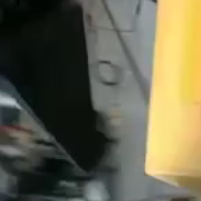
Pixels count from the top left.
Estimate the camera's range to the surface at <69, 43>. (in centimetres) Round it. Close to 22cm.
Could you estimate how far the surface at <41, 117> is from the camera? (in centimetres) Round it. Roughly 22cm.
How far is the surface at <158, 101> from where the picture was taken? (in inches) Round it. Looks like 4in.
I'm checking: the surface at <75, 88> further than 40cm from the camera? nope
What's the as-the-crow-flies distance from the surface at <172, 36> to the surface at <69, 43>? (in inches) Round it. That's roughly 5in.
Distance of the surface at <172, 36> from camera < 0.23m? yep
